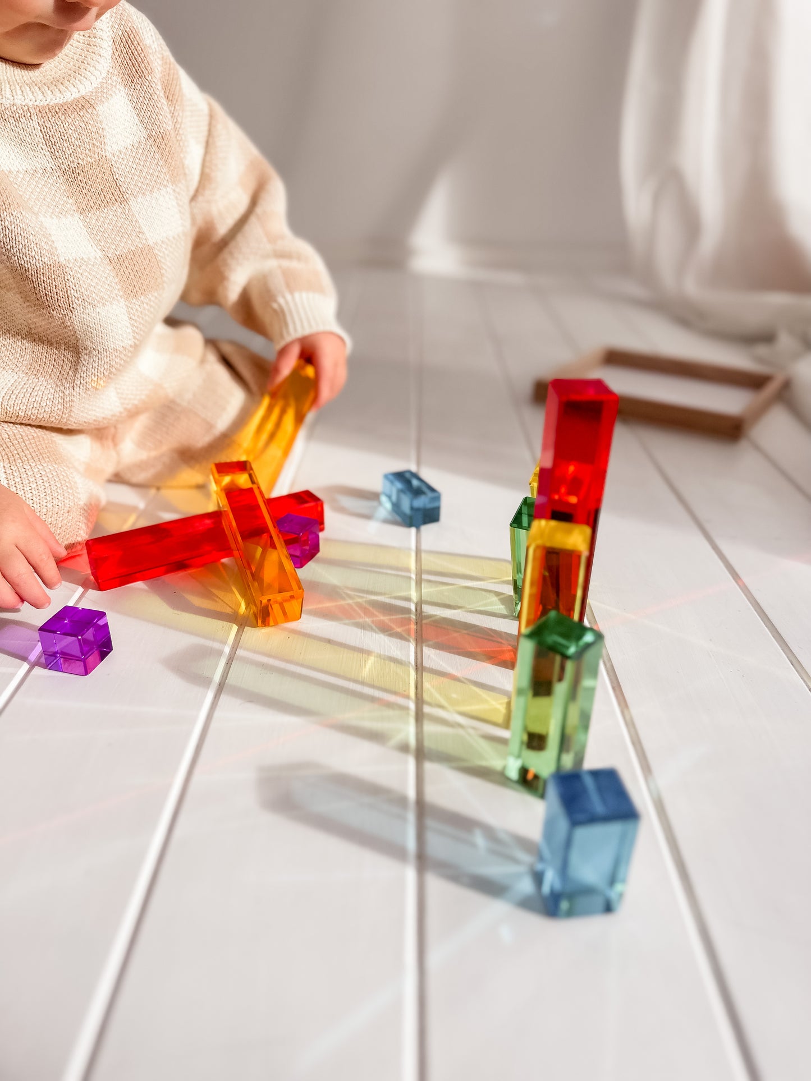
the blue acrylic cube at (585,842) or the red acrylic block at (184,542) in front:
blue acrylic cube
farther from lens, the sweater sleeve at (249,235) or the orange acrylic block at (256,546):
sweater sleeve
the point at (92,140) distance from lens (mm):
769
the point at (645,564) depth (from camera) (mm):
800
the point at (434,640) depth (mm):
713
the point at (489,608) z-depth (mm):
744
